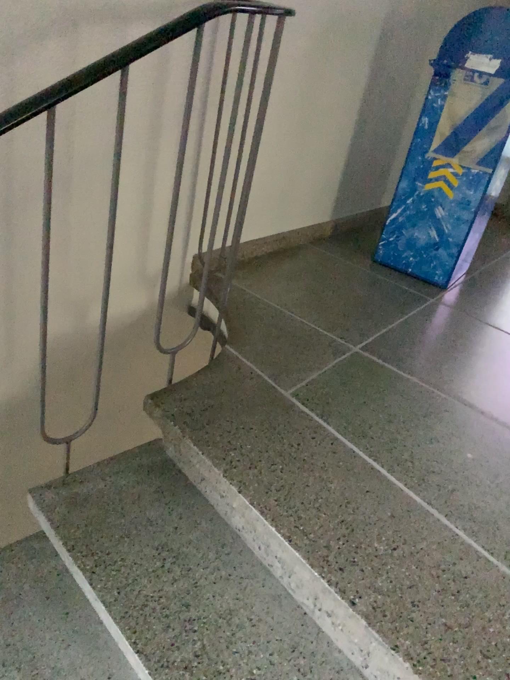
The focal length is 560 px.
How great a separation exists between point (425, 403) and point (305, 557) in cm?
74

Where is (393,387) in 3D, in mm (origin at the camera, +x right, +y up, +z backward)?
(429, -170, -1736)

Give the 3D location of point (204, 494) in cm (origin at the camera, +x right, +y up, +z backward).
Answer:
(-12, -40, -140)

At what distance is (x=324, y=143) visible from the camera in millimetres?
2492

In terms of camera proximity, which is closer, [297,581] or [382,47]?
[297,581]

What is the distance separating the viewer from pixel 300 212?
2.58 meters

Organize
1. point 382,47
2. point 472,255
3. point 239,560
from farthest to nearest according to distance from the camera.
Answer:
1. point 472,255
2. point 382,47
3. point 239,560

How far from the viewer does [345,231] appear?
9.78 ft

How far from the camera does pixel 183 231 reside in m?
2.03

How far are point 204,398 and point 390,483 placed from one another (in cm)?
52

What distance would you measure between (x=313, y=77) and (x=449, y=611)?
194cm

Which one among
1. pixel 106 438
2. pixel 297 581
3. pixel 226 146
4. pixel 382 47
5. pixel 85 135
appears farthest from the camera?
pixel 382 47

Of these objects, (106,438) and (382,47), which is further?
(382,47)

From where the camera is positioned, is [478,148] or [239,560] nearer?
[239,560]

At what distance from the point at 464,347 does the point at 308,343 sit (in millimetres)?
606

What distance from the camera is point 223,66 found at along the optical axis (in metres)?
1.63

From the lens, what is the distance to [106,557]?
121 centimetres

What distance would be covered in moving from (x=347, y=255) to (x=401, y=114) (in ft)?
2.85

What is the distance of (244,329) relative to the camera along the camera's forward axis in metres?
1.87

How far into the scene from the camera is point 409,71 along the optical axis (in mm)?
2799

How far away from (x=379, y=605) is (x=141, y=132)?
142 cm

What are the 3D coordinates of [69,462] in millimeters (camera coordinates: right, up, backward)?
(-691, -484, -2102)

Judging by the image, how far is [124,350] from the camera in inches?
83.1
